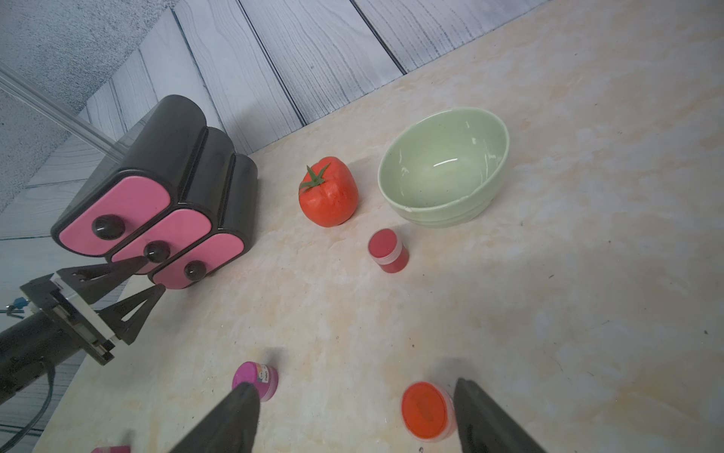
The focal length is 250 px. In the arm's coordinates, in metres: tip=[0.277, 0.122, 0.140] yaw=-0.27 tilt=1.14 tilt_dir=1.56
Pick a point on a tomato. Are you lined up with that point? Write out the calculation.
Tomato: pixel (328, 187)
Spot straight below the gripper: (431, 405)
Gap right in the image: about -0.080 m
Gap up in the image: about 0.198 m
Image right, in the arm's axes = (cos(yaw), sin(yaw)) = (cos(-0.27), sin(-0.27)) = (0.964, -0.267)
Image up, in the arm's axes = (-sin(yaw), cos(yaw)) = (0.267, 0.964)
Move = gap right * image right + gap up * image up = -0.080 * (0.964, -0.267) + 0.198 * (0.267, 0.964) = (-0.024, 0.212) m
New position = tip + move = (0.277, 0.122) + (-0.024, 0.212) = (0.253, 0.334) m
Length of the move = sqrt((-0.024)^2 + 0.212^2) = 0.213 m
Lined up (within 0.02 m)? 0.213 >= 0.02, so no
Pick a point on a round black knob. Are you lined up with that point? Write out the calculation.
Round black knob: pixel (109, 228)
Spot straight below the gripper: (431, 405)
Gap right in the image: about -0.325 m
Gap up in the image: about 0.167 m
Image right, in the arm's axes = (cos(yaw), sin(yaw)) = (cos(-0.27), sin(-0.27)) = (0.964, -0.267)
Image up, in the arm's axes = (-sin(yaw), cos(yaw)) = (0.267, 0.964)
Move = gap right * image right + gap up * image up = -0.325 * (0.964, -0.267) + 0.167 * (0.267, 0.964) = (-0.269, 0.248) m
New position = tip + move = (0.277, 0.122) + (-0.269, 0.248) = (0.008, 0.370) m
Length of the move = sqrt((-0.269)^2 + 0.248^2) = 0.366 m
Lined up (within 0.02 m)? 0.366 >= 0.02, so no
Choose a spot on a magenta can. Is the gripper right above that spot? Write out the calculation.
Magenta can: pixel (255, 373)
Spot straight below the gripper: (431, 405)
Gap right in the image: about -0.170 m
Gap up in the image: about 0.029 m
Image right, in the arm's axes = (cos(yaw), sin(yaw)) = (cos(-0.27), sin(-0.27)) = (0.964, -0.267)
Image up, in the arm's axes = (-sin(yaw), cos(yaw)) = (0.267, 0.964)
Move = gap right * image right + gap up * image up = -0.170 * (0.964, -0.267) + 0.029 * (0.267, 0.964) = (-0.156, 0.073) m
New position = tip + move = (0.277, 0.122) + (-0.156, 0.073) = (0.121, 0.195) m
Length of the move = sqrt((-0.156)^2 + 0.073^2) = 0.172 m
Lined up (within 0.02 m)? 0.172 >= 0.02, so no
